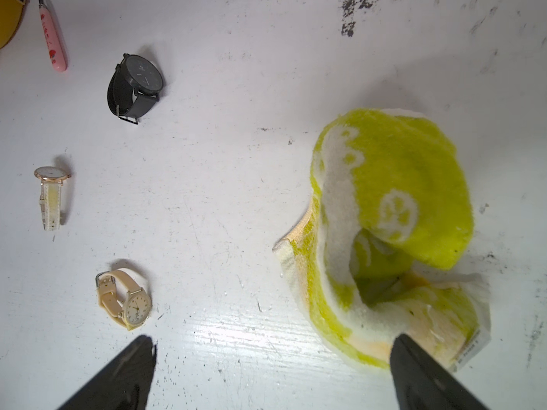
If you faced the camera, which of your ears, left or right, would be farther from the beige watch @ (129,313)? Left.
Suppose a robot drags the beige watch a little to the left. Relative to the image, is that away from the centre or toward the centre? Away from the centre.
